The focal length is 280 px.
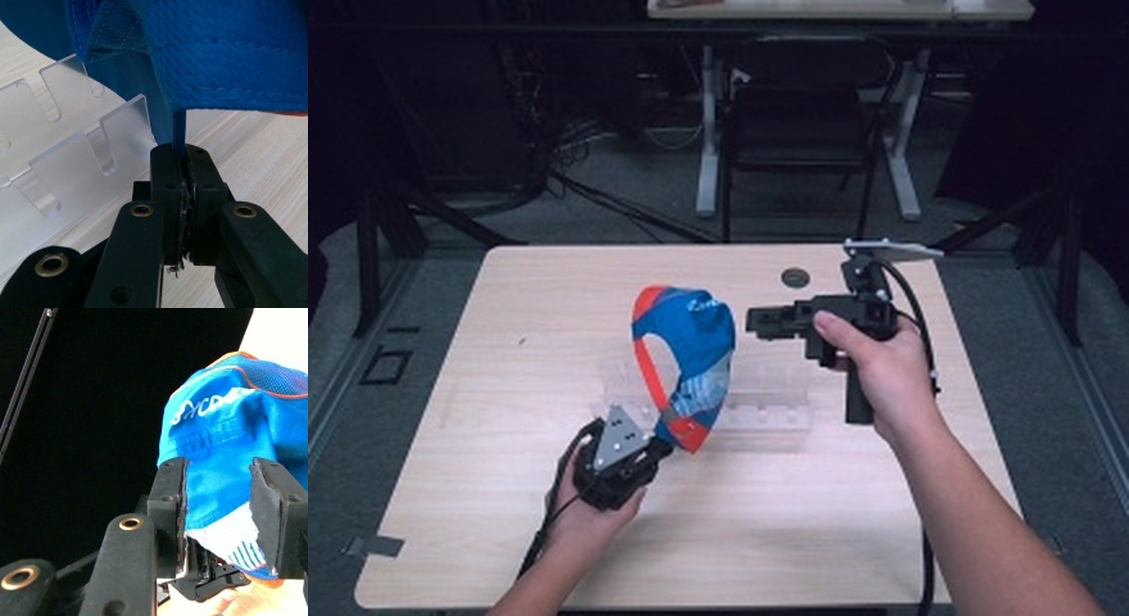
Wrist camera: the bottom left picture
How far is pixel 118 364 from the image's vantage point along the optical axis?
1.117 meters

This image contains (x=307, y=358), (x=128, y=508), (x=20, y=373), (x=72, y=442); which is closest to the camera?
(x=307, y=358)

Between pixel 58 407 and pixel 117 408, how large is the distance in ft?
0.709

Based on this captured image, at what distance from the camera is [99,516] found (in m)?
1.247

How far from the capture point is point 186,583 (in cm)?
28.2

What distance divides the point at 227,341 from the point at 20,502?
3.559 feet

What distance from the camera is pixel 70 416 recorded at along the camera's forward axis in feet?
3.655

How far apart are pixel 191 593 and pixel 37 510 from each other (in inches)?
39.79

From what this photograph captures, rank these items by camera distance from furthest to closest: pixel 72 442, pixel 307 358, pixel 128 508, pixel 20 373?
pixel 128 508 → pixel 72 442 → pixel 20 373 → pixel 307 358

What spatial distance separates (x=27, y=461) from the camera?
1.108m

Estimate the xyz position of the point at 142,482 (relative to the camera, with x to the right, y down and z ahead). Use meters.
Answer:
(-0.043, 0.095, 1.266)

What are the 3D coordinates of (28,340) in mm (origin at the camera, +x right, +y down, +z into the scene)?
(-415, -409, 1004)

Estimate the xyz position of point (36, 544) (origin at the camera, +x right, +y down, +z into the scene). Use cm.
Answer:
(-46.6, 33.5, 119.8)

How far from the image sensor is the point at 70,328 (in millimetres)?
1041

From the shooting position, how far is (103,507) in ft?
4.072

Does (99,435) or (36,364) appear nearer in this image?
(36,364)

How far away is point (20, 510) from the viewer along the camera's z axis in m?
1.144

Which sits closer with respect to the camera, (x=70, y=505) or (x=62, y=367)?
(x=62, y=367)

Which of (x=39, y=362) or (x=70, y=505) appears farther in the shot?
(x=70, y=505)

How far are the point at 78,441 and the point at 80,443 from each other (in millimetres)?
11

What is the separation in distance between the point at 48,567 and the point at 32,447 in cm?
112.4

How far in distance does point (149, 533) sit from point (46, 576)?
2.3 centimetres

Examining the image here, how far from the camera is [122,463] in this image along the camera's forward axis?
1.219 m
